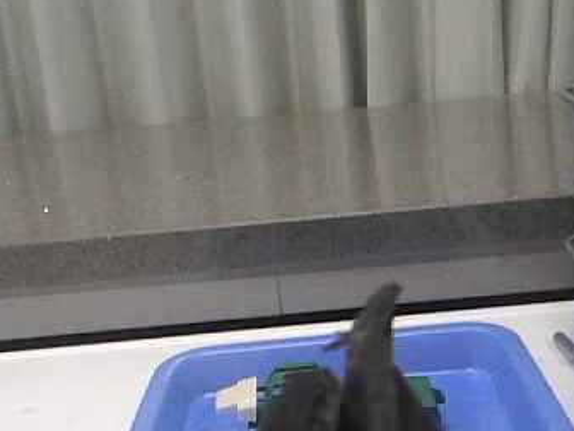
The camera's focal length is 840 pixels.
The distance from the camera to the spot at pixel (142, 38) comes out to 1.221 meters.
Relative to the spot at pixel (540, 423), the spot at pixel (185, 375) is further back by 0.121 meters.
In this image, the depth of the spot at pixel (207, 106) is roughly 1.285 meters.
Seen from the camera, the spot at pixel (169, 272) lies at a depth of 0.726 meters.
